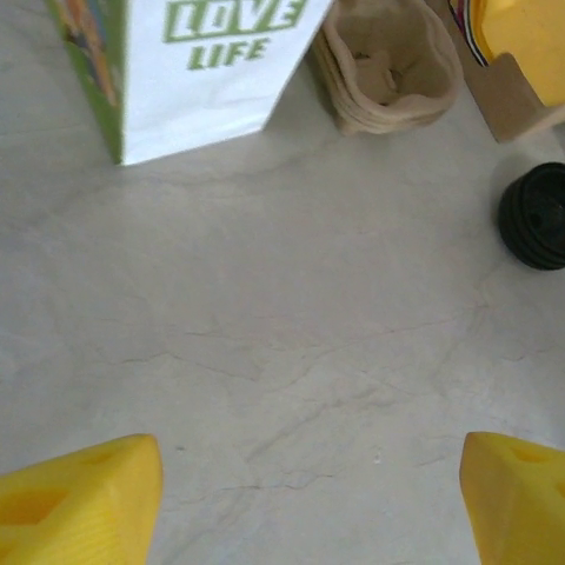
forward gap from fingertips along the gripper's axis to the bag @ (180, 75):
20 cm
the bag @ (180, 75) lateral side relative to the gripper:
left
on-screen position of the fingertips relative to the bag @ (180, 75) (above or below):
below
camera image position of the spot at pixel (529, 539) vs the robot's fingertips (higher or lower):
lower
